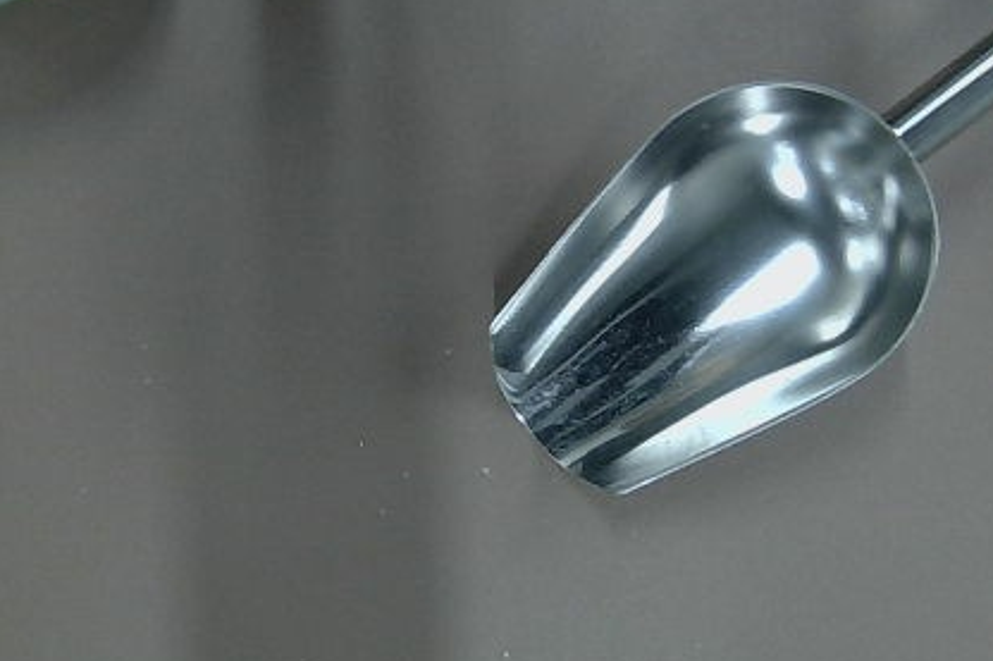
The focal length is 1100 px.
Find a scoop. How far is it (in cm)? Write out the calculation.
Position in the image: (722, 289)
Endpoints: (798, 84), (920, 309)
Span in pixels = √((920 − 798)² + (309 − 84)²) = 256 px
Actual span ≈ 7.7 cm
Distance from the camera = focal length × actual span ÷ span in pixels = 1100 × 7.7 ÷ 256 = 33.1 cm
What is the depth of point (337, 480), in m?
0.380
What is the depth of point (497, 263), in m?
0.378
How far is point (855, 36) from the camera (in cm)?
37.2
